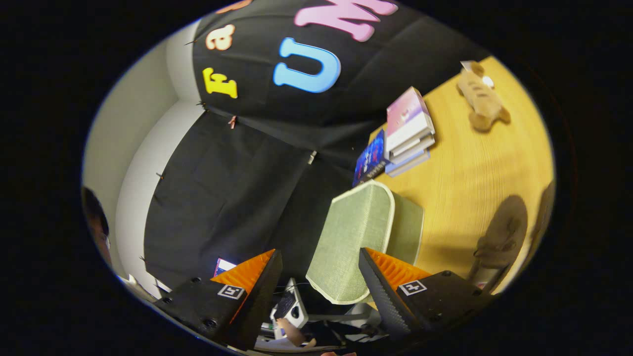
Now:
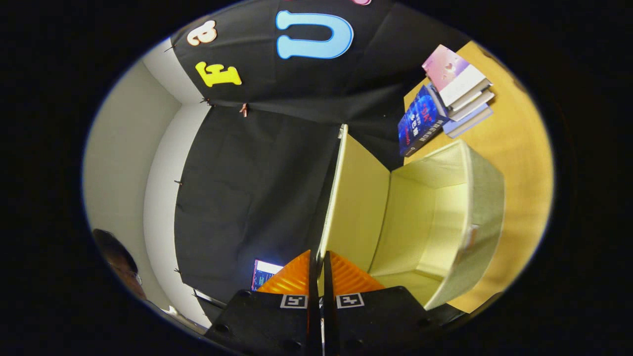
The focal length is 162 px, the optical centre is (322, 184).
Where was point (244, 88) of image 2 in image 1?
[238, 102]
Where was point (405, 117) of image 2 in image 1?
[363, 154]
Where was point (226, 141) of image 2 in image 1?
[210, 147]
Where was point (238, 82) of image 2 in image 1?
[234, 96]
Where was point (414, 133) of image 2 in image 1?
[364, 170]
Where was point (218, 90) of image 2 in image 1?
[215, 98]
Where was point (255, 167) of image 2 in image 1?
[231, 176]
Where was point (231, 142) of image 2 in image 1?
[215, 149]
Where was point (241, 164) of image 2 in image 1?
[219, 171]
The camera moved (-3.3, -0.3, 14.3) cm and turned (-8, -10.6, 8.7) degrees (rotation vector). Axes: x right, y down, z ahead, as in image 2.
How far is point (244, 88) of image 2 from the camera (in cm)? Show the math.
In image 1: (238, 102)
Lens distortion: too large to triangulate
Estimated depth ≈ 80.4 cm
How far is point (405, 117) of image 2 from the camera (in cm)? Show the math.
In image 1: (363, 154)
Lens distortion: too large to triangulate
Estimated depth ≈ 53.8 cm
